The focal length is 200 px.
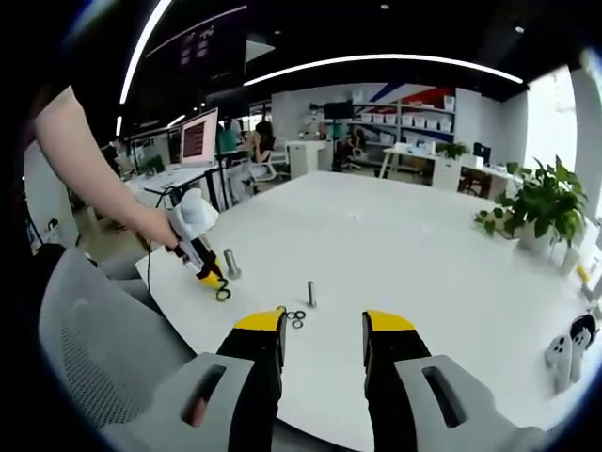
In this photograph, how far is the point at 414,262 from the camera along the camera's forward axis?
17.10 inches

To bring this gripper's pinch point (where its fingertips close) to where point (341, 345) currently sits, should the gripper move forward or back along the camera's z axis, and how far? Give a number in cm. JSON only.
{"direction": "forward", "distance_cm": 13.6}

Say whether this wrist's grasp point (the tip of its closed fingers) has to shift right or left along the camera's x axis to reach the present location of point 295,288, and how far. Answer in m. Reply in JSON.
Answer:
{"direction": "left", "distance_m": 0.052}

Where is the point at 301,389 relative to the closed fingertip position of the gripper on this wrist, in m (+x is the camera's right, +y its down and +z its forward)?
(-0.031, 0.165, 0.070)

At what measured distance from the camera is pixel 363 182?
106.7 centimetres

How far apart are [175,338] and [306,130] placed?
606.7 cm

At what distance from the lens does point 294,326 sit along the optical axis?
298 millimetres

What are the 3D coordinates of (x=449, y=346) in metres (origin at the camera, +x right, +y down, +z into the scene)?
(0.218, 0.199, 0.226)

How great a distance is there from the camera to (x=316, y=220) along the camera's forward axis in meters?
0.645

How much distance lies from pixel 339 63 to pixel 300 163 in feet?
12.188

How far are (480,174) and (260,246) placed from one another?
149.17 inches

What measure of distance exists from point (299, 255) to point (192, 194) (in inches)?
11.37

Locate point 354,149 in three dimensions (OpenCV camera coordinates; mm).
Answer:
(876, -1756, 4323)

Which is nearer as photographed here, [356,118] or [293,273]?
[293,273]

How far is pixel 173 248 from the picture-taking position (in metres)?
0.282

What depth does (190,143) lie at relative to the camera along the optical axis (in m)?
0.756

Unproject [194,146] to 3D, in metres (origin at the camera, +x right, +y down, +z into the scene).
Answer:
(-0.566, -0.364, 0.742)

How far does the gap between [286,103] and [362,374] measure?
6.961 m

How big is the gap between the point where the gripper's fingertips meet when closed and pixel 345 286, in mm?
267

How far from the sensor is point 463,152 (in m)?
2.292

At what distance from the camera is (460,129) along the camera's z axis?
133.82 inches

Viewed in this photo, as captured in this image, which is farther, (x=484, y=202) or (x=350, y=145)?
(x=350, y=145)

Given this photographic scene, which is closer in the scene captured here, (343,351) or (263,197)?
(343,351)

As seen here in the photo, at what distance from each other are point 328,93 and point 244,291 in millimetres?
6088

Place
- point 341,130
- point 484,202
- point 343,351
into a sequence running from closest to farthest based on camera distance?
point 343,351 < point 484,202 < point 341,130

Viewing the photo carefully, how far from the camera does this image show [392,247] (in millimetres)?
497

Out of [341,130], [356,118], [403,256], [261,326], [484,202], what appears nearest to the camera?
[261,326]
